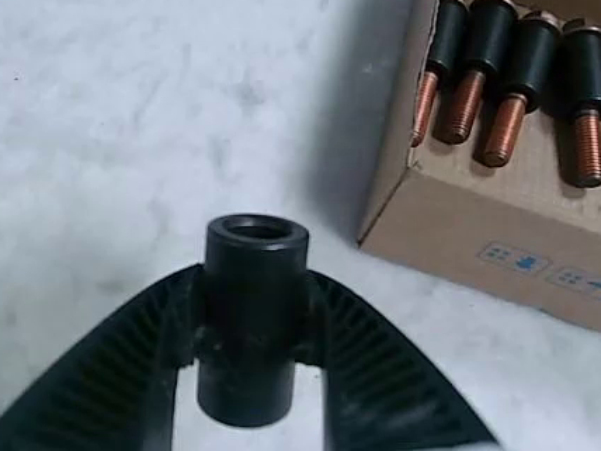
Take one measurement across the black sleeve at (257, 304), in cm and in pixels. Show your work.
Physical span ≈ 4.4 cm
Edges: (257, 215), (257, 426)
Apparent span = 426 - 215 = 211 px
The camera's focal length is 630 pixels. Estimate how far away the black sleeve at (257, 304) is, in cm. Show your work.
Distance = focal length · physical span / apparent span = 630 · 4.4 / 211 = 13.1 cm
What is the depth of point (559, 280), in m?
0.192
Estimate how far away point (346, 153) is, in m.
0.232
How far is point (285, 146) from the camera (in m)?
0.230
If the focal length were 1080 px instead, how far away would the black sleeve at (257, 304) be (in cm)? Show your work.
Distance = focal length · physical span / apparent span = 1080 · 4.4 / 211 = 22.5 cm
